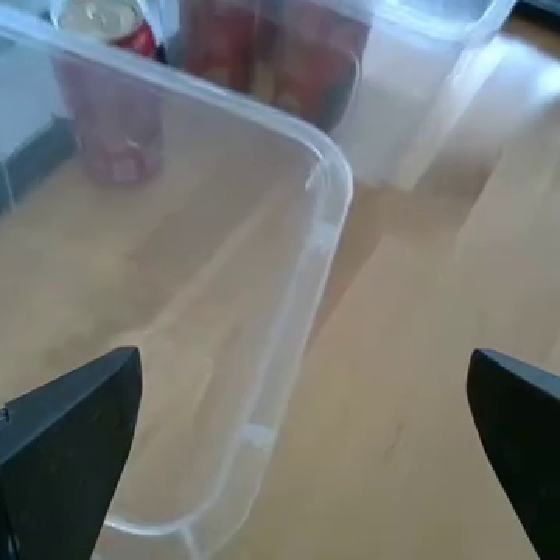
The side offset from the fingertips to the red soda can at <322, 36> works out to 4.2 cm right.
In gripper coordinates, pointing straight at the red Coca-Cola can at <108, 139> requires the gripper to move up.
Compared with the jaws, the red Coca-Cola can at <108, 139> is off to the left.
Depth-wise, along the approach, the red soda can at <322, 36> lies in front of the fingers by 26.7 cm.
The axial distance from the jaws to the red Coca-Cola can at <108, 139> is 26.5 cm.
